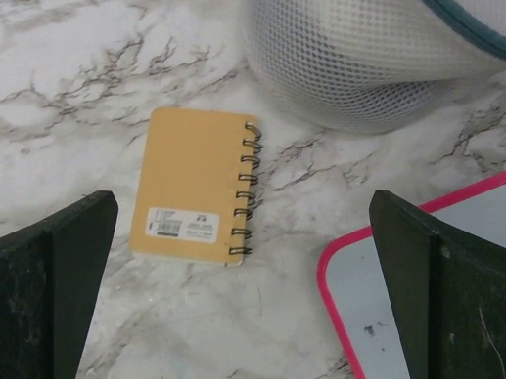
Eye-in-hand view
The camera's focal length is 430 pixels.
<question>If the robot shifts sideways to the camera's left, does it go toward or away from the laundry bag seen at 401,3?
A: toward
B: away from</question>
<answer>B</answer>
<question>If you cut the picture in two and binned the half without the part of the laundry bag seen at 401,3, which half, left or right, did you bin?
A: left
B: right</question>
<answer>A</answer>
